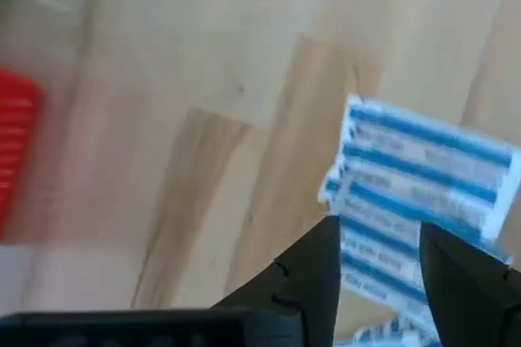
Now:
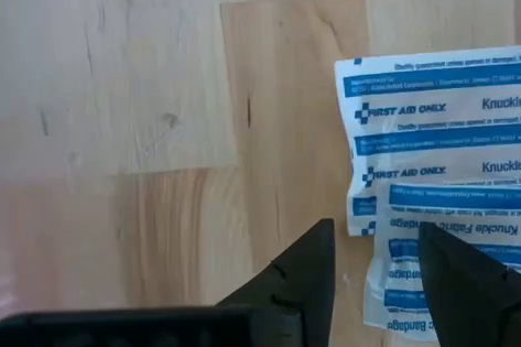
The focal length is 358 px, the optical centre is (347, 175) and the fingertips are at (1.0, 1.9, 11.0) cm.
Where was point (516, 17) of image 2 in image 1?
[466, 104]
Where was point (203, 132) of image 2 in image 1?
[256, 103]
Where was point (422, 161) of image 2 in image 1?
[378, 175]
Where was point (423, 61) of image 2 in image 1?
[400, 114]
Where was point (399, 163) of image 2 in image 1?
[364, 171]
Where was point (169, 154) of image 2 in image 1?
[230, 108]
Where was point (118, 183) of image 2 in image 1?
[188, 114]
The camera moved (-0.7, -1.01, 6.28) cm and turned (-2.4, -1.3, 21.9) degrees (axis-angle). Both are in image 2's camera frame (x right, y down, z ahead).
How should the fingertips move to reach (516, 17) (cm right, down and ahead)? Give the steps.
Match in image 1: (466, 104)
Lens distortion: small
Without the rotation = (466, 104) rotated by (2.4, 1.3, -21.9) degrees = (438, 46)
Shift in x = 438 - 516 = -78 px
Pixels from centre = 438 - 347 = 91 px
Depth = (focal length · move right - pixels from centre · move ahead) / shift = (358 · (-0.7) - 91 · 6.28) / (-78) = (-250.6 - 571.48) / (-78) = -822.08 / (-78) = 10.5 cm
Right of the camera = (x - centre x) · depth / focal length = (516 - 347) · 10.5 / 358 = 5.0 cm
Down from the camera = (y - centre y) · depth / focal length = (17 - 175) · 10.5 / 358 = -4.6 cm
From the fingertips = (right, down, depth) - fingertips = (5.0, -4.6, 10.5) - (1.0, 1.9, 11.0) = (4.0, -6.5, -0.5) cm
If I closed now, would that point be between the fingertips? no
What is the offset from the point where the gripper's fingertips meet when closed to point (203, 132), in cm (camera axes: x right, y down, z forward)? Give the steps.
Match in image 1: (256, 103)
Lens distortion: small
Without the rotation = (256, 103) rotated by (2.4, 1.3, -21.9) degrees = (241, 126)
Shift in x = 241 - 203 = 38 px
Pixels from centre = 241 - 347 = -106 px
Depth = (focal length · move right - pixels from centre · move ahead) / shift = (358 · (-0.7) - (-106) · 6.28) / 38 = (-250.6 - (-665.68)) / 38 = 415.08 / 38 = 10.9 cm
Right of the camera = (x - centre x) · depth / focal length = (203 - 347) · 10.9 / 358 = -4.4 cm
Down from the camera = (y - centre y) · depth / focal length = (132 - 175) · 10.9 / 358 = -1.3 cm
From the fingertips = (right, down, depth) - fingertips = (-4.4, -1.3, 10.9) - (1.0, 1.9, 11.0) = (-5.4, -3.2, -0.1) cm
If I closed now, would that point be between the fingertips? no
